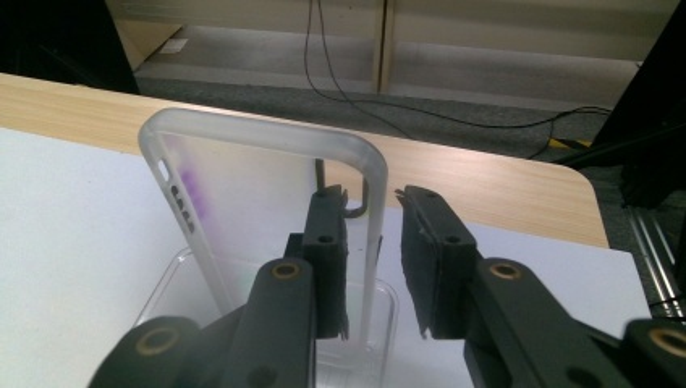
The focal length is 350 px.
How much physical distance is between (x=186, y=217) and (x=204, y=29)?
7.084ft

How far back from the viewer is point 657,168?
1013 mm

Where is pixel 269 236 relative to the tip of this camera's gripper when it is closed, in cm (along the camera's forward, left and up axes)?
(1.3, 3.5, -0.9)

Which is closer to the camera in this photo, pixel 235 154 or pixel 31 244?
pixel 235 154

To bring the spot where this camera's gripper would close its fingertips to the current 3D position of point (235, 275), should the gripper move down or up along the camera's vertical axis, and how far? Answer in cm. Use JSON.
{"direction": "down", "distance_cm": 3.2}

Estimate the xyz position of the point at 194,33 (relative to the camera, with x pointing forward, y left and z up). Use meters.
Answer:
(1.925, 0.811, 0.883)

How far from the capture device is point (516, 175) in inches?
12.29

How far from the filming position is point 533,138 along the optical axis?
4.506 feet

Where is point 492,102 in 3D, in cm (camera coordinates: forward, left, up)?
(150.6, -64.6, 39.0)

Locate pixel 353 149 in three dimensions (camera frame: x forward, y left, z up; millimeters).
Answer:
(77, -2, 10)

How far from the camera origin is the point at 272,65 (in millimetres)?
1710

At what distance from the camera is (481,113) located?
4.792 ft

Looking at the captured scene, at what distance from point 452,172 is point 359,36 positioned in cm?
115.2

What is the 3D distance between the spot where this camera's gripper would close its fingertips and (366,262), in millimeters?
17

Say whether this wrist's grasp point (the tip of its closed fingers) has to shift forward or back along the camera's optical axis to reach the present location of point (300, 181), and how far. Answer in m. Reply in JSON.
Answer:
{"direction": "back", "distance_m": 0.019}

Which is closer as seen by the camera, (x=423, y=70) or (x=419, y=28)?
(x=419, y=28)

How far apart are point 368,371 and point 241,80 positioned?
1661 mm

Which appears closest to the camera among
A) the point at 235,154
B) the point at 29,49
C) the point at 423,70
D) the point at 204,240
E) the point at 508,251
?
the point at 235,154

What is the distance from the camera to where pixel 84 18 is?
1.078 meters

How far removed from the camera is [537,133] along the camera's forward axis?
1389mm

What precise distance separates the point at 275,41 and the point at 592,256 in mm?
1888

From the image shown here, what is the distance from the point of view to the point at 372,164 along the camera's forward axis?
79 millimetres

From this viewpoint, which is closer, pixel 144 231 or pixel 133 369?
pixel 133 369

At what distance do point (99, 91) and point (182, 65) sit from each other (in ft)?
4.976

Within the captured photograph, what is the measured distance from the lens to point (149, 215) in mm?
260

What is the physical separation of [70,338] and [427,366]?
8.11 inches

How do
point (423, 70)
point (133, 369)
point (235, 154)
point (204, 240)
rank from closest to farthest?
1. point (133, 369)
2. point (235, 154)
3. point (204, 240)
4. point (423, 70)
